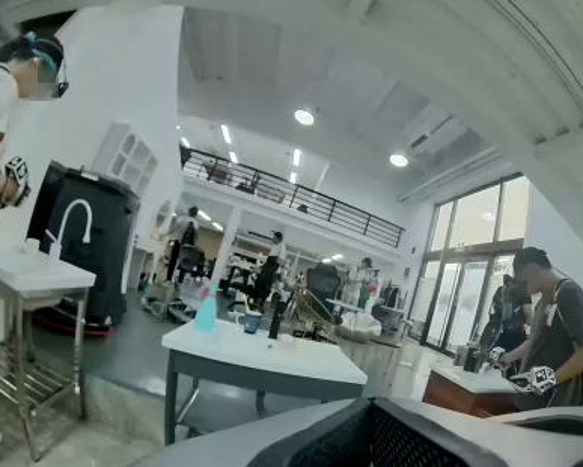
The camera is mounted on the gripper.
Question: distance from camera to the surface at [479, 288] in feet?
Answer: 11.6ft.

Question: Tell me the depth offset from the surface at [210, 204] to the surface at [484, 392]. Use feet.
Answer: -20.5ft.

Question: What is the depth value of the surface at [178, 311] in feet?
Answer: 7.8ft.

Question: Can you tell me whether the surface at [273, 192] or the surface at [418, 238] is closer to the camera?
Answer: The surface at [418, 238].

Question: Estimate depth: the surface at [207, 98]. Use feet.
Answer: 21.1ft.

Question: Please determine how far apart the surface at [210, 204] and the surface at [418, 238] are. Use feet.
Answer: 20.3ft.

